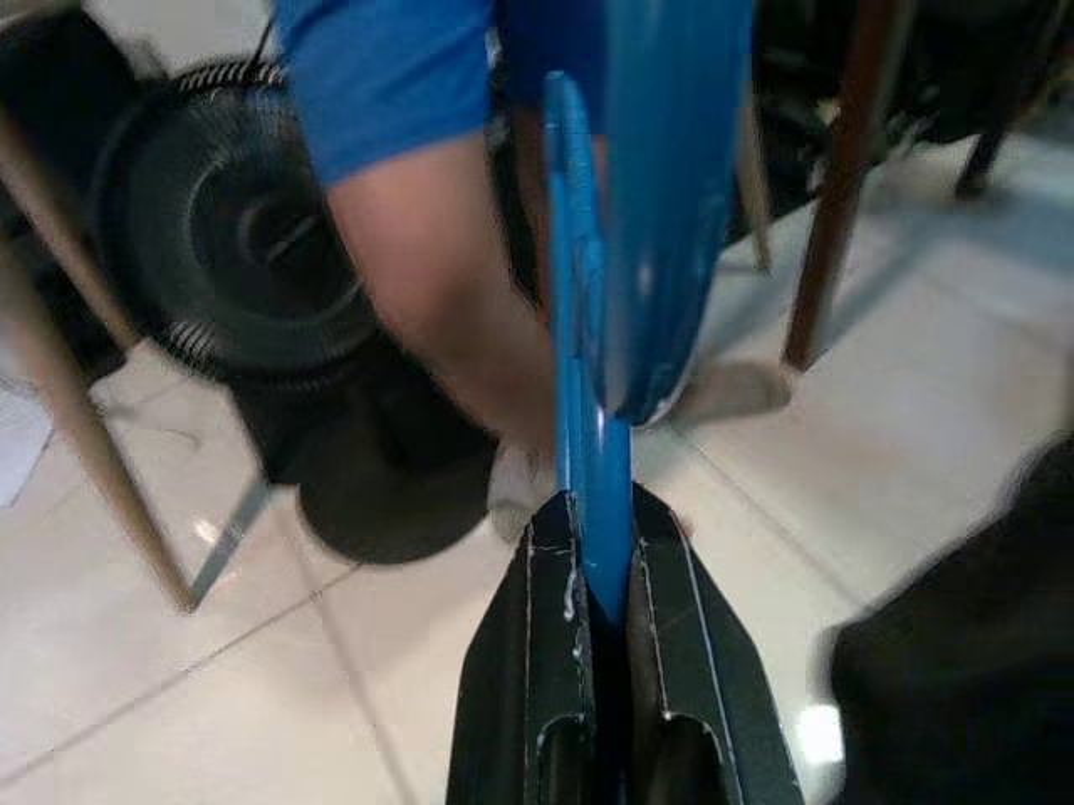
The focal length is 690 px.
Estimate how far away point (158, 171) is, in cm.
60.0
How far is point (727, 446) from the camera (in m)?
0.965
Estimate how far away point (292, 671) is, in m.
0.826
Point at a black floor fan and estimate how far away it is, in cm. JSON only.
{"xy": [222, 252], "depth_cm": 63.5}
